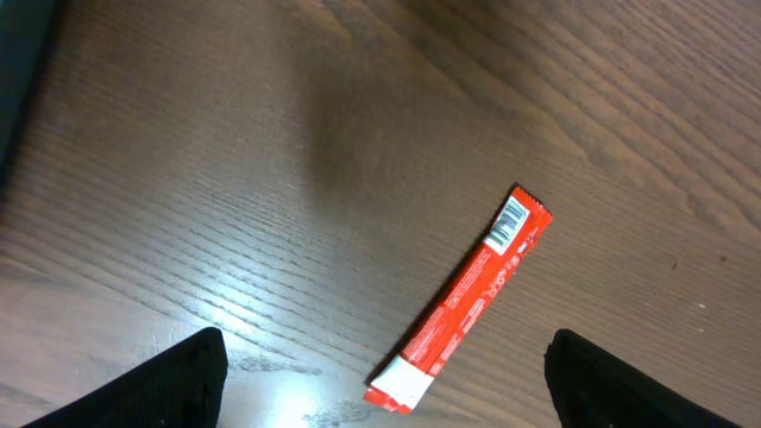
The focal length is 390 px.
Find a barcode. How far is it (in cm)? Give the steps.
Position in the image: (514, 215)
Opposite edges: (494, 249), (520, 204)
Size in pixels = sqrt((520 - 494)^2 + (249 - 204)^2) = 52 px
Real size: about 3.1 cm
Depth = focal length * real size / size in pixels = 390 * 3.1 / 52 = 23.2 cm
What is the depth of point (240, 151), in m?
0.209
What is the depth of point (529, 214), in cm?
23.3
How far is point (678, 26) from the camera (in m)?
0.240
